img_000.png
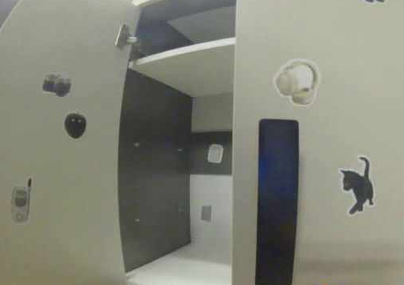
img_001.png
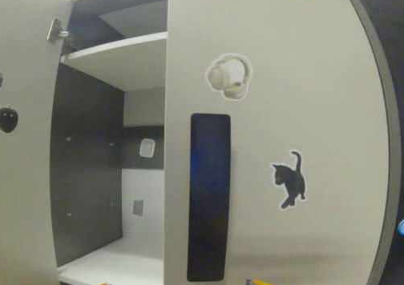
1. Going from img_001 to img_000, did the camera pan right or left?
left
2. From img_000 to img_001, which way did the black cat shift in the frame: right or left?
left
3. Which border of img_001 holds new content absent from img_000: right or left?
right
